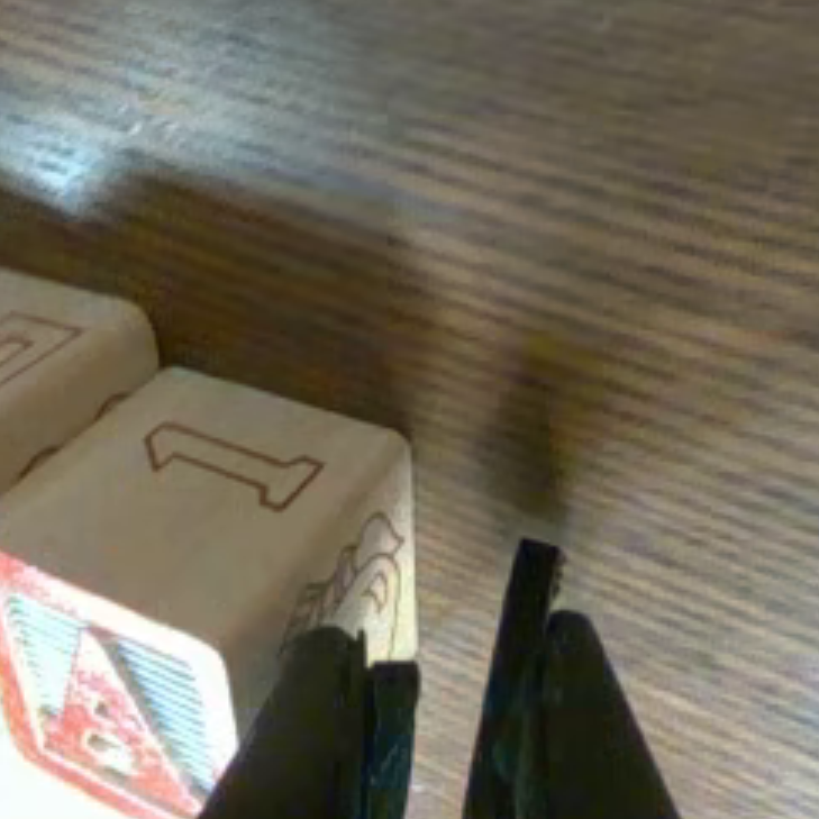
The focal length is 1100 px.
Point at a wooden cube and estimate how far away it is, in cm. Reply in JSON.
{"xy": [203, 530], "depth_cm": 9.6}
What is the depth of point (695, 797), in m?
0.109
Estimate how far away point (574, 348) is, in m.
0.092
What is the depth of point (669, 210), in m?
0.083
